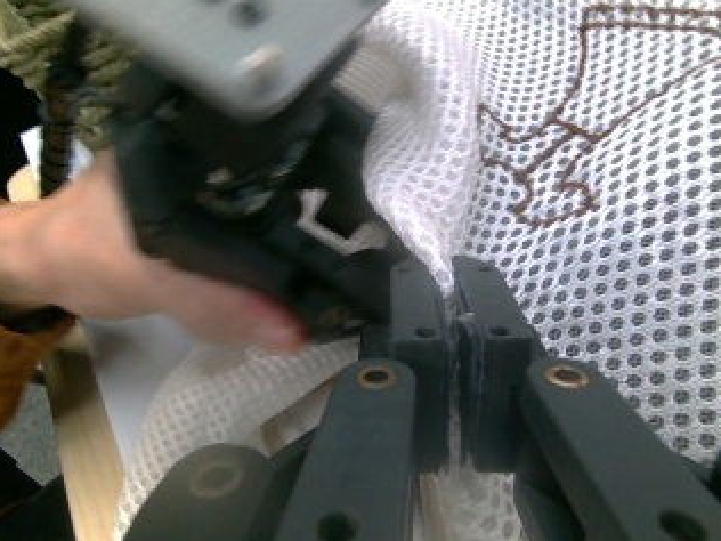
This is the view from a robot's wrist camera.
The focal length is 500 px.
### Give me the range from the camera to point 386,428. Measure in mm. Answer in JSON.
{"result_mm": 60}

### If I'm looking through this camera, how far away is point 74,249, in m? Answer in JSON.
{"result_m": 0.163}

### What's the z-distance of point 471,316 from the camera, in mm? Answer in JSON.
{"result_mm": 84}

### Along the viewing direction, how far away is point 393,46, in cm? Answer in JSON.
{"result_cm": 15.5}

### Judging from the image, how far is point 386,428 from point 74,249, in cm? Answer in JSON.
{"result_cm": 14.2}

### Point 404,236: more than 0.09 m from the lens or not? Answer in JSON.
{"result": true}

